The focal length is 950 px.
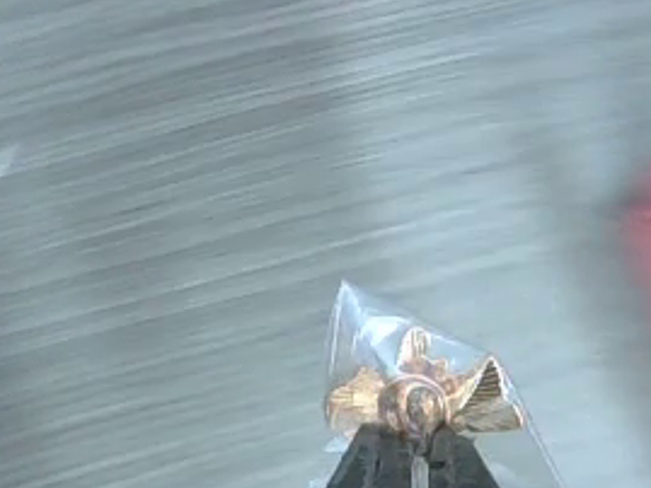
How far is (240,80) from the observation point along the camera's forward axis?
0.945 feet

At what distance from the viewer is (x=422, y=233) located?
0.963 feet

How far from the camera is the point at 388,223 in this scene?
29.3cm

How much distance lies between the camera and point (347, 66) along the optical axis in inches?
11.39

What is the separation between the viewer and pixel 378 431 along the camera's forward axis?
0.456 feet

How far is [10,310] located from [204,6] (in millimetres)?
105

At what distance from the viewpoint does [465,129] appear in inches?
11.49

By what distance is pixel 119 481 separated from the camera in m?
0.294

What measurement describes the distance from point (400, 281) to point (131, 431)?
93 mm

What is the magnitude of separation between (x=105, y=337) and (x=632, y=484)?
0.175 meters

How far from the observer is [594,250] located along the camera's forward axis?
29.6 cm

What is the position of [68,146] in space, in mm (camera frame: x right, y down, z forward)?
(-73, -27, 287)

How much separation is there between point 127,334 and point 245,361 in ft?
0.117

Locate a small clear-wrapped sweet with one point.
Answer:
(417, 380)

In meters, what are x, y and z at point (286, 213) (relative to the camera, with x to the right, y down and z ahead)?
(-0.011, -0.009, 0.291)
